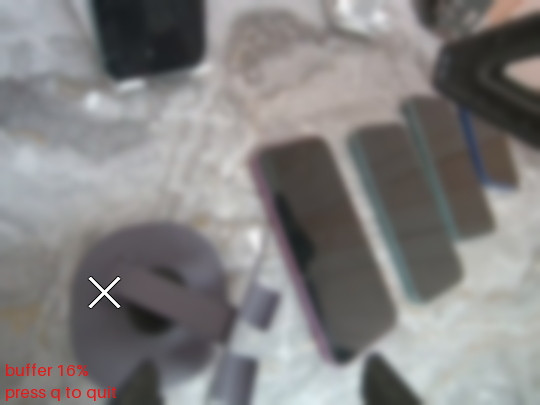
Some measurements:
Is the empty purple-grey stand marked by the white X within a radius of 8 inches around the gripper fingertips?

yes

